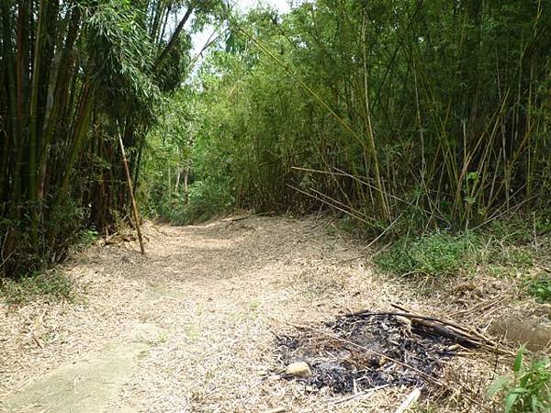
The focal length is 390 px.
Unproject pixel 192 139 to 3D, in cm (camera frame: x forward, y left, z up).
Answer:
(866, 186, 149)

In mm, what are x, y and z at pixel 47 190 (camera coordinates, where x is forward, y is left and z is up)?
(2867, 1693, 119)

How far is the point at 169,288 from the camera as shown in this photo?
301 cm

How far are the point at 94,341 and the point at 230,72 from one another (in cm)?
677

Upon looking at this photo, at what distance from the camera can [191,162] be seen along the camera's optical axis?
10.6 m

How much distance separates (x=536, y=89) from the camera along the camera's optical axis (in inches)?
109

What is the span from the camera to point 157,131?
14.4ft

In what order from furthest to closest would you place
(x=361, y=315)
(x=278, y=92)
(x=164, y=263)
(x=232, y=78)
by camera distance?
(x=232, y=78)
(x=278, y=92)
(x=164, y=263)
(x=361, y=315)

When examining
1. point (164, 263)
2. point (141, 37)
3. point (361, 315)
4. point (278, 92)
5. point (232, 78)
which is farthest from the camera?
point (232, 78)

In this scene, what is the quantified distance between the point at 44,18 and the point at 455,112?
3.03 metres

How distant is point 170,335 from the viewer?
210cm

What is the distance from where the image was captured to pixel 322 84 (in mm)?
3787

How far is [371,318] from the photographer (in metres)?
2.11

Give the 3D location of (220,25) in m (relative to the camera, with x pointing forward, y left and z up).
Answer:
(4.16, 0.59, 1.95)

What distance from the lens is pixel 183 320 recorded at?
91.0 inches

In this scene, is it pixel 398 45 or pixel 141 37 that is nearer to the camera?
pixel 141 37

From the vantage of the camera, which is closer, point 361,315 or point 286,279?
point 361,315

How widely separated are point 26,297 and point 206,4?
9.76ft

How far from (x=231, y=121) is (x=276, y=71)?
1.86 metres

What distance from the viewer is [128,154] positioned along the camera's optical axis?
4434 millimetres

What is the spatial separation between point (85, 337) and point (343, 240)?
246cm

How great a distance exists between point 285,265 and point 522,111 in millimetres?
2251

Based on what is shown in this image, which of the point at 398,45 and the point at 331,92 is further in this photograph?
the point at 331,92
